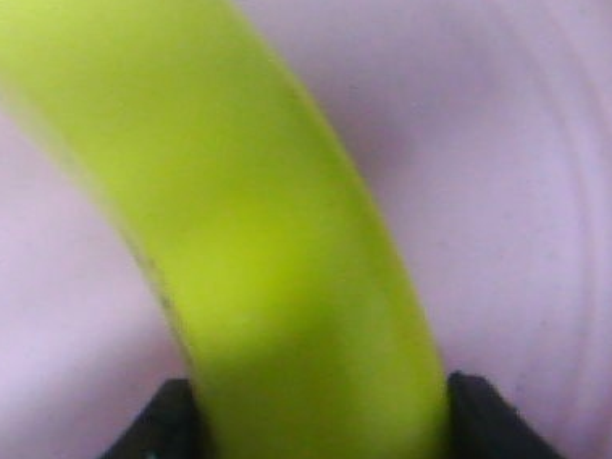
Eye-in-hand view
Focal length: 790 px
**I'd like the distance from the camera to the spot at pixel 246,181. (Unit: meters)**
~0.110 m

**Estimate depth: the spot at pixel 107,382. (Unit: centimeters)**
~13.6 cm

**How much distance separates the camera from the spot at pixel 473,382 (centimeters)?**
~11.7 cm

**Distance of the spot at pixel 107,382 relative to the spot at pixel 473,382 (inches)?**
~2.4 in

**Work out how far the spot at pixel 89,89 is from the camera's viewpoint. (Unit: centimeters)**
~11.4 cm

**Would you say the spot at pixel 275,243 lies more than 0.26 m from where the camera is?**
No

